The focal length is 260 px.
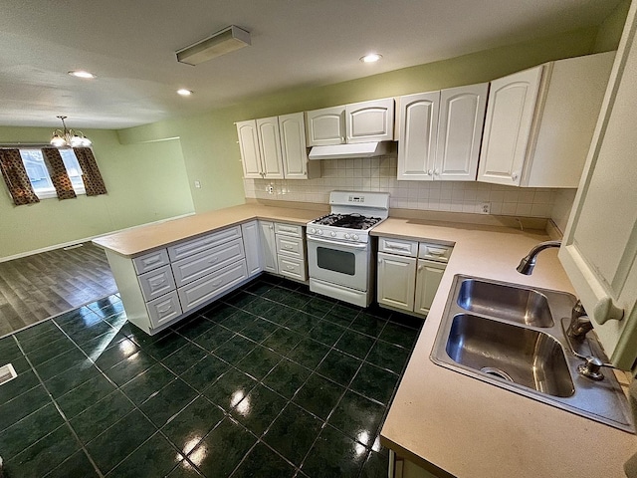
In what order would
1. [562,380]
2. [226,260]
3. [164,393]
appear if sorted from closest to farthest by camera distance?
[562,380]
[164,393]
[226,260]

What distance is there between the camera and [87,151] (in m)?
5.32

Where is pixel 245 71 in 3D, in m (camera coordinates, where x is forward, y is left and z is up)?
(2.21, 0.63, 1.43)

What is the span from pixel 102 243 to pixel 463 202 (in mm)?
3425

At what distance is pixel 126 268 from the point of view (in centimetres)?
233

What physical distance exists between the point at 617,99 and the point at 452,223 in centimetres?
194

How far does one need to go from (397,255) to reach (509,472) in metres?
1.83

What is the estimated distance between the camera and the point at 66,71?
1.97 metres

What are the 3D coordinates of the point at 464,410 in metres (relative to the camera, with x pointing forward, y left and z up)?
(0.75, -0.43, -0.50)

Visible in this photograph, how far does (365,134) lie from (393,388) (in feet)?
6.90

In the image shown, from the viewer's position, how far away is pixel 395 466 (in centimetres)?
75

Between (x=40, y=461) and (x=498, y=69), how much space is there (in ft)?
13.2

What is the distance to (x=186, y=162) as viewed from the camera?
438 cm

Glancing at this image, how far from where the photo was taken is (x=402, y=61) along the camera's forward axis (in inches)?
86.3

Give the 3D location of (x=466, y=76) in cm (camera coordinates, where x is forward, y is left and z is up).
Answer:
(214, -122, 135)

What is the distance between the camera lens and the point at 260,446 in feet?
4.93

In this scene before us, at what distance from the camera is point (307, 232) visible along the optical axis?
2.80 metres

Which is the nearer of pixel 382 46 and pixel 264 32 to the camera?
pixel 264 32

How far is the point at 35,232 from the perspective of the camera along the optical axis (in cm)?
481

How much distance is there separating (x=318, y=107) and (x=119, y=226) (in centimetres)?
575

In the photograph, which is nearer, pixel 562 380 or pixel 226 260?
pixel 562 380

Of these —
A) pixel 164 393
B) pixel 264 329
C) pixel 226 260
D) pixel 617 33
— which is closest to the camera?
pixel 617 33

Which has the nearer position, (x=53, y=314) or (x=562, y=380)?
(x=562, y=380)
